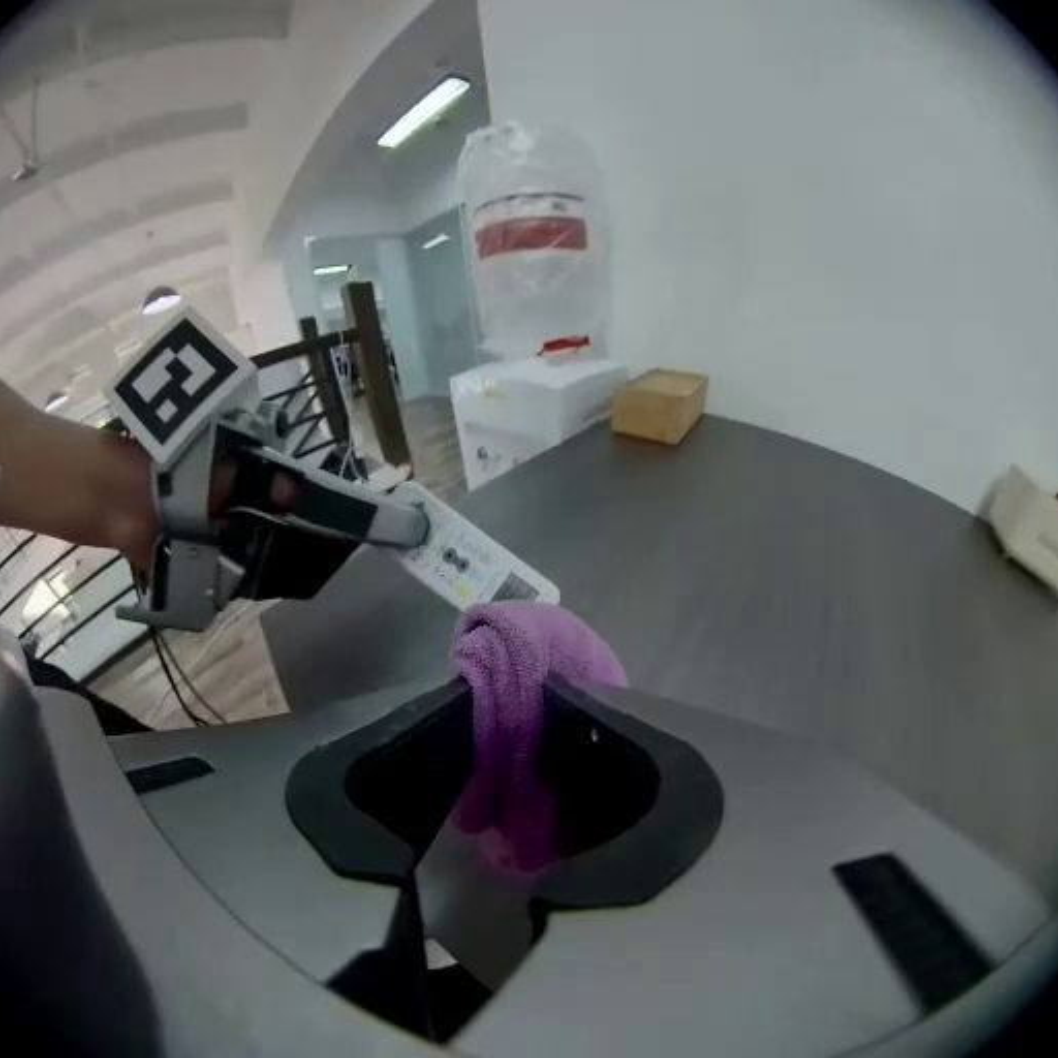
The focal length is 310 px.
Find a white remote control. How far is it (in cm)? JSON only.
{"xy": [459, 563], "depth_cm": 18.3}
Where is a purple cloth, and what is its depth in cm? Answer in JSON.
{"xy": [505, 645], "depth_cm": 10.1}
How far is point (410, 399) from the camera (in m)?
4.387
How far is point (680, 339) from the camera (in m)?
0.549
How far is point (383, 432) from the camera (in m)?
1.908
